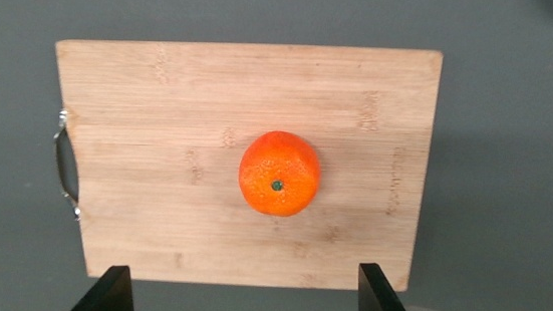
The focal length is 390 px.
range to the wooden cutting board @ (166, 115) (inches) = 13.8
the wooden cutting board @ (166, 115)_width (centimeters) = 32.8
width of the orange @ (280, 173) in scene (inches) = 2.6
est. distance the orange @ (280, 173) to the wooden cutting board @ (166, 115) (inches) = 4.8
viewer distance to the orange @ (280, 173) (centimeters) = 30.3
